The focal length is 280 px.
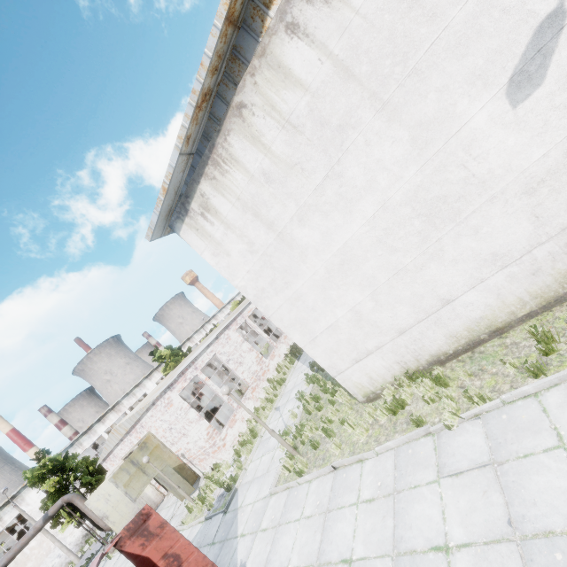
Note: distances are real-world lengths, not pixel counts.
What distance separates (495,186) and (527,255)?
1.54m

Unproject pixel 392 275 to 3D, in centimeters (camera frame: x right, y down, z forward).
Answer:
(257, -20, 666)

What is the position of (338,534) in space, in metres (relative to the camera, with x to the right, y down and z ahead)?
(1.15, 5.22, 5.89)

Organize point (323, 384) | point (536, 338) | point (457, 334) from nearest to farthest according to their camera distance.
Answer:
point (536, 338)
point (457, 334)
point (323, 384)

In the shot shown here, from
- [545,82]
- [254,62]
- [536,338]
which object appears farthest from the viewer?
[254,62]

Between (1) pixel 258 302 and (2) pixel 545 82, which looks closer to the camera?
(2) pixel 545 82

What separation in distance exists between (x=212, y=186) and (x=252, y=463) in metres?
11.3

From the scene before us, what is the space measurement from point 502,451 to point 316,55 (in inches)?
303

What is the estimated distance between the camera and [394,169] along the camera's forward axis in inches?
227

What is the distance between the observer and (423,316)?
681 centimetres

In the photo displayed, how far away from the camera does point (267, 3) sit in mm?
5398

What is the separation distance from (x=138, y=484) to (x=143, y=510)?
9.98 meters

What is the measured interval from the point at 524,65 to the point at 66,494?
104 feet

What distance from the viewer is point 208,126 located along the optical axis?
22.1ft

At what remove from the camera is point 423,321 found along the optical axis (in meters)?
6.86

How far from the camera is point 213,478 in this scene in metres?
13.2

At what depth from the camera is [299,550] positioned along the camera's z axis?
6.40 meters

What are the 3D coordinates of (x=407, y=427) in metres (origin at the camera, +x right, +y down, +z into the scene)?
(2.88, 3.33, 6.55)

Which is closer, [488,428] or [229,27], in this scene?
[488,428]

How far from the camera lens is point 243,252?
7848 millimetres

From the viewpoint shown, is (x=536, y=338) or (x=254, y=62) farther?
(x=254, y=62)

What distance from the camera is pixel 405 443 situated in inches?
247

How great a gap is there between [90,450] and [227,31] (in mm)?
64885
